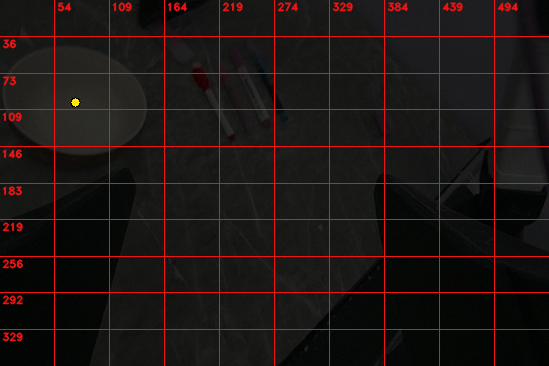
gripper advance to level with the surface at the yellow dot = 20.0 centimeters
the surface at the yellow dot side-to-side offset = 18.7 centimeters to the left
